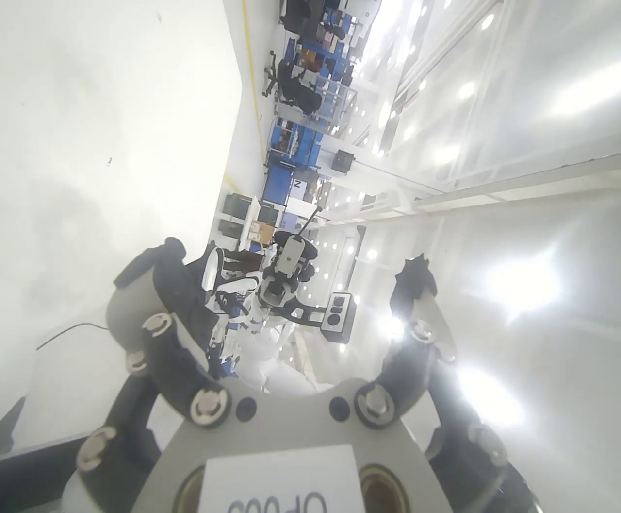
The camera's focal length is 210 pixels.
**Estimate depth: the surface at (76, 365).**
130.1 centimetres

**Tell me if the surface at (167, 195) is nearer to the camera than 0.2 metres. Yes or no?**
no

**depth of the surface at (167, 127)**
37.5 centimetres

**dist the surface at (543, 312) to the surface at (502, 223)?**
185.7 centimetres

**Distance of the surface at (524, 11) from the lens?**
442.0 centimetres

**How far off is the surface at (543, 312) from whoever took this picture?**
355.0 centimetres

